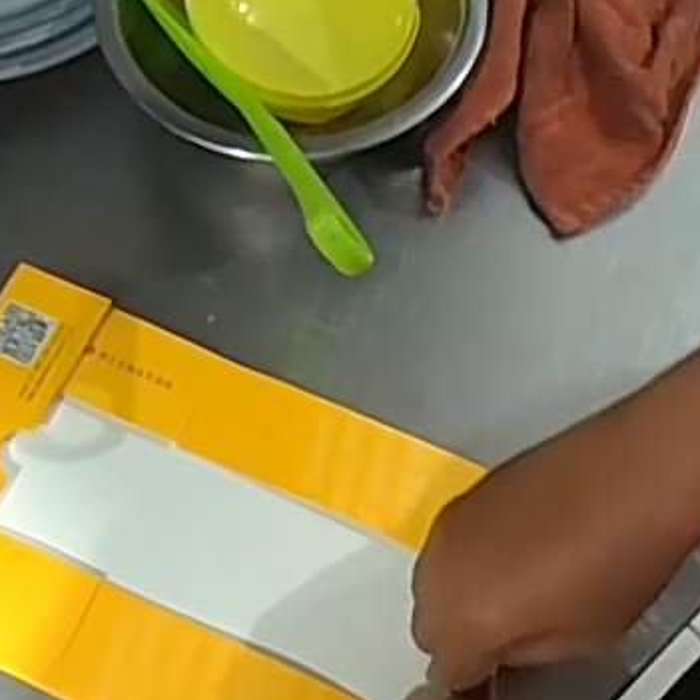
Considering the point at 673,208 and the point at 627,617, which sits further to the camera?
the point at 673,208

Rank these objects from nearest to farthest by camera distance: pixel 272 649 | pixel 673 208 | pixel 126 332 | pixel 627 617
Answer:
pixel 627 617
pixel 272 649
pixel 126 332
pixel 673 208

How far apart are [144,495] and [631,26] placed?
1.034 feet

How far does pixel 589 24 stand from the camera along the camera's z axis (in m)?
0.52

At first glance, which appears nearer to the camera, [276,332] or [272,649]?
[272,649]

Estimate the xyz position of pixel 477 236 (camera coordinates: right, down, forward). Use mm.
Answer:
(61, -54, 529)

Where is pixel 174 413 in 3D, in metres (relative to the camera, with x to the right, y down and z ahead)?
(-0.075, 0.027, 0.474)

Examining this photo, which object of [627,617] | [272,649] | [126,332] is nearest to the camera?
[627,617]

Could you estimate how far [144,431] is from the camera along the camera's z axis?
0.47 metres

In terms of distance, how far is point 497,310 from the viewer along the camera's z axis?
1.693ft

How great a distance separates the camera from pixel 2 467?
1.502 ft

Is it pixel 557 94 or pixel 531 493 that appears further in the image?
pixel 557 94

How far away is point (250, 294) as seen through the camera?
1.679 ft

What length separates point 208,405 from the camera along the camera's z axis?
1.565 feet

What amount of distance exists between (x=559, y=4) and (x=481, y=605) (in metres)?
0.29

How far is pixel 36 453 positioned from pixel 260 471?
0.09 meters

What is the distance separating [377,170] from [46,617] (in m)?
0.25

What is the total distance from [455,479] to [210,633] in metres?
0.12

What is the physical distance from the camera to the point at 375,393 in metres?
0.49

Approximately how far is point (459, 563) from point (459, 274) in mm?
184

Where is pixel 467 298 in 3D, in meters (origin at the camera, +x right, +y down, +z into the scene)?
(0.055, -0.024, 0.517)

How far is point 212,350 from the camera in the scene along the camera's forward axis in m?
0.49

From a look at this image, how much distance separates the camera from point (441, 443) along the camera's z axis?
0.48 meters
